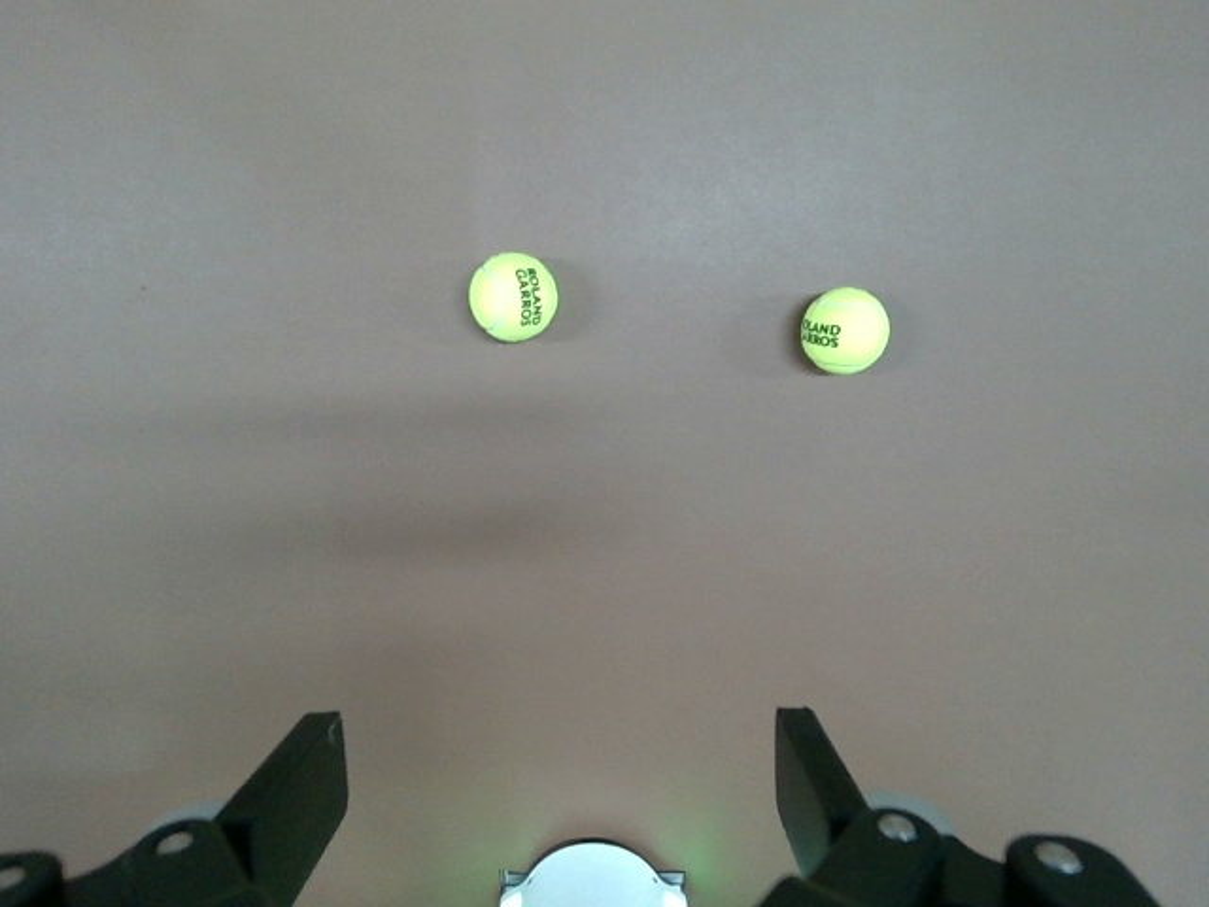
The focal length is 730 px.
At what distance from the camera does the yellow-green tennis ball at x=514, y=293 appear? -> About 55.8 cm
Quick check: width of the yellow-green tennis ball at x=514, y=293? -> About 6.7 cm
